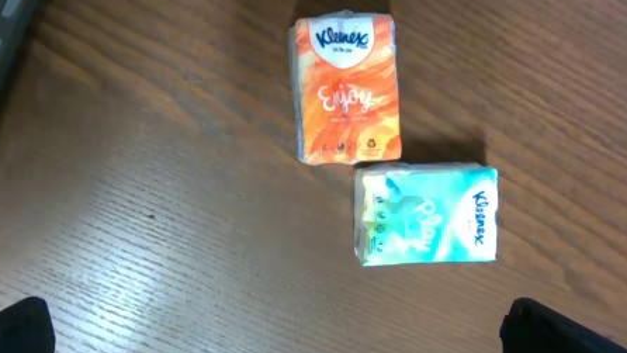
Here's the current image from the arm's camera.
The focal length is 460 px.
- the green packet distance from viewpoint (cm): 24
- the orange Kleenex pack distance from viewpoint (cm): 23
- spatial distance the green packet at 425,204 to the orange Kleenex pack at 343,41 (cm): 9
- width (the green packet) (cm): 5
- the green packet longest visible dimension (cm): 7
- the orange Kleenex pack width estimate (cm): 5
